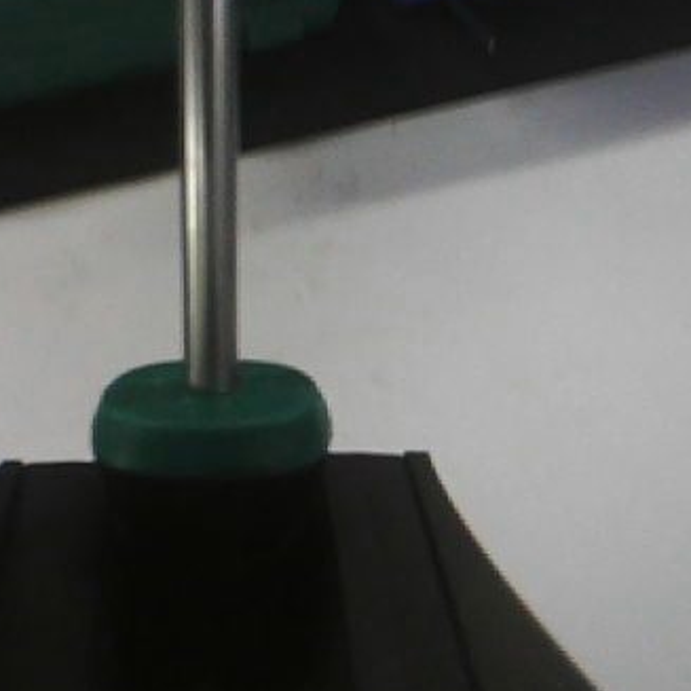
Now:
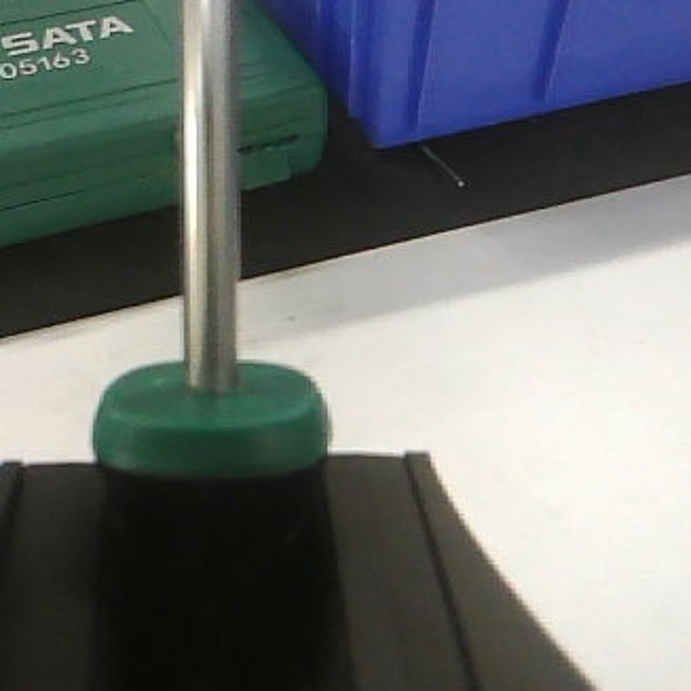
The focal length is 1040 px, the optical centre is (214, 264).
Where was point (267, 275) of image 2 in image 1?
[274, 147]
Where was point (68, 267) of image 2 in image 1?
[56, 132]
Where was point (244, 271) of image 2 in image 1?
[247, 144]
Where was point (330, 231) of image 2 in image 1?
[346, 95]
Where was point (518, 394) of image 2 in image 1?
[548, 282]
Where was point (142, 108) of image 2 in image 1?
out of view
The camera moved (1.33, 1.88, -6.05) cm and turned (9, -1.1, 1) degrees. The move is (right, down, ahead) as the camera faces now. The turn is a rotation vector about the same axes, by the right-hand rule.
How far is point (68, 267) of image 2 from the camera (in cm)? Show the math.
Same point in image 1: (56, 132)
Lens distortion: small
Without the rotation = (56, 132) rotated by (-9, 1.1, -1) degrees = (77, 299)
Disparity in y = 299 - 267 = 32 px
Pixels from centre = 299 - 264 = 35 px
Depth = (focal length · move down - pixels from centre · move ahead) / disparity = (1040 · 1.88 - 35 · (-6.05)) / 32 = (1955.2 - (-211.75)) / 32 = 2166.95 / 32 = 67.7 cm
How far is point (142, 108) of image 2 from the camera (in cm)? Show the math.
Same point in image 1: out of view, so can't triangulate
Estimated depth ≈ 66.0 cm
